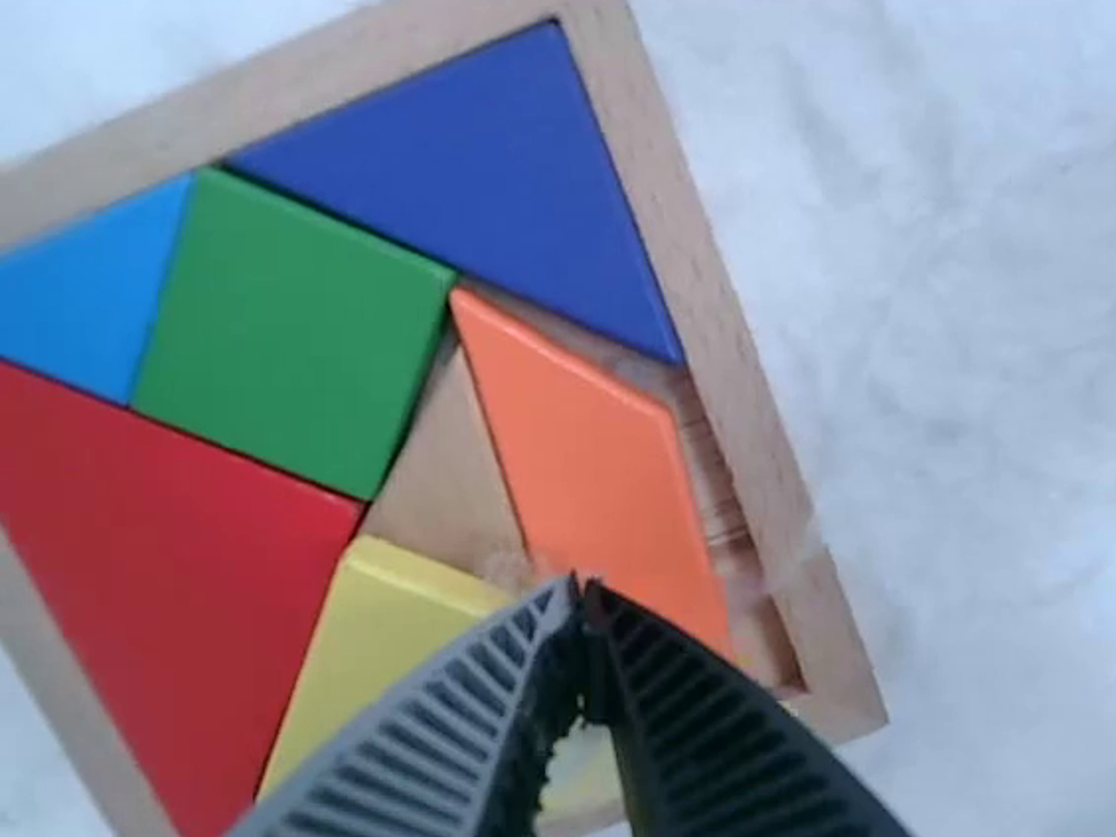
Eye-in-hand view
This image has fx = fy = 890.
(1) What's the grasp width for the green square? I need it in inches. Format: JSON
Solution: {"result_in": 1.5}
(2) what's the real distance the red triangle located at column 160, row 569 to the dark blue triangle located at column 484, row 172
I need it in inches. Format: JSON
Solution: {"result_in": 3.0}
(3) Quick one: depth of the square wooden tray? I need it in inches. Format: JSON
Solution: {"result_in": 5.3}
